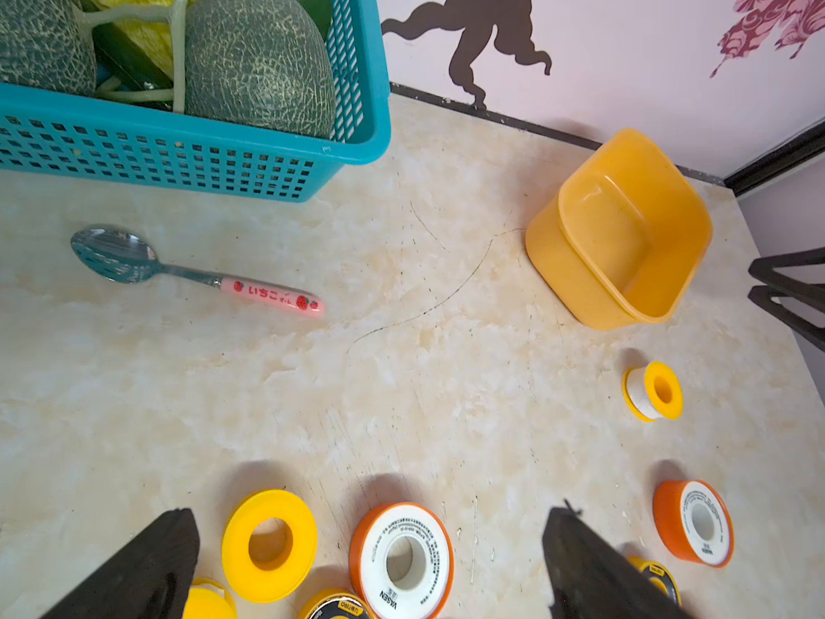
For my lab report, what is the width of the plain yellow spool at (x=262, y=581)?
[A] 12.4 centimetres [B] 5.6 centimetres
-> B
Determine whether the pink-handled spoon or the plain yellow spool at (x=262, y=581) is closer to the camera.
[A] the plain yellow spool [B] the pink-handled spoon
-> A
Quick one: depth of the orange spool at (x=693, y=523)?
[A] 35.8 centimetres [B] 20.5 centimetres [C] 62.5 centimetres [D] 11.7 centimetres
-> A
